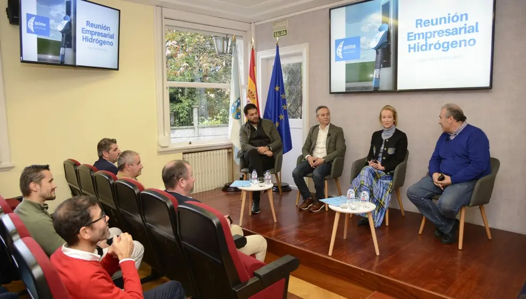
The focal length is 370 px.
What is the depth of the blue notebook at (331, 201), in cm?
323.8
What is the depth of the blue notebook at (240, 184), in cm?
393.9
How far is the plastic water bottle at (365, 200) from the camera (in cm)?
322.3
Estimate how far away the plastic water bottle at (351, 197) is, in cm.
312.9
